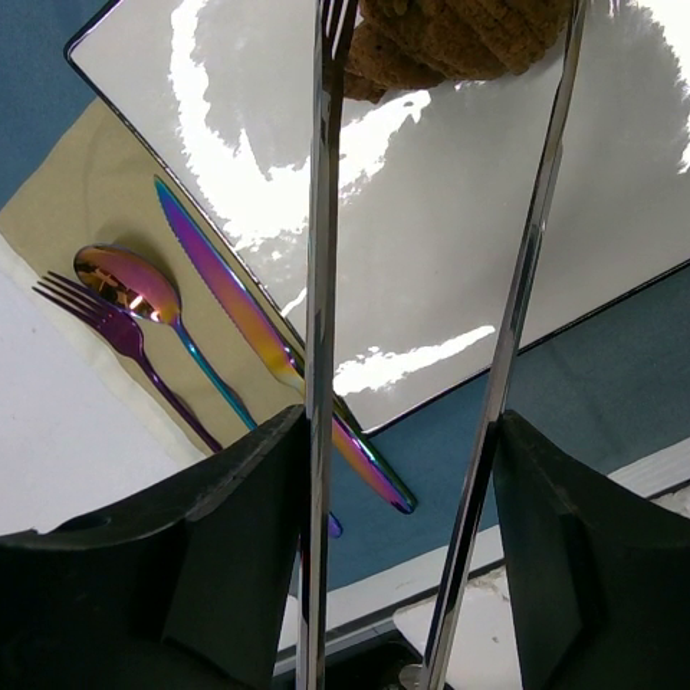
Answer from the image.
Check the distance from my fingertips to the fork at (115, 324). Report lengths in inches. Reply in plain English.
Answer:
Measured at the fingertips, my distance to the fork at (115, 324) is 9.2 in.
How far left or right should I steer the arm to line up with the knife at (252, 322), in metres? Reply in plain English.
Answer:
The horizontal offset in the image from the tool tip to the knife at (252, 322) is 0.084 m to the left.
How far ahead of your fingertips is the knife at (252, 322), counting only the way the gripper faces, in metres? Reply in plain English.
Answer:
The remaining forward travel before the fingers are even with the knife at (252, 322) is 0.114 m.
